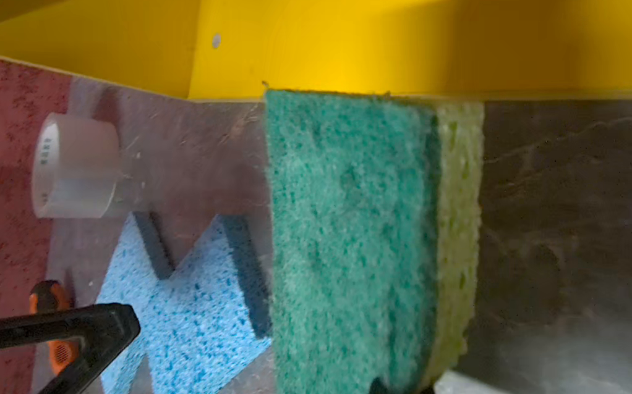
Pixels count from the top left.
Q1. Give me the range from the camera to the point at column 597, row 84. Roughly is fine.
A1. 11 centimeters

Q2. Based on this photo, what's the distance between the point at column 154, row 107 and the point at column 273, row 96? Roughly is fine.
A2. 30 centimeters

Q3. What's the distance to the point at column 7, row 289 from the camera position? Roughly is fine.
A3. 62 centimeters

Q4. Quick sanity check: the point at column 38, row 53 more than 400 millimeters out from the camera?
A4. Nope

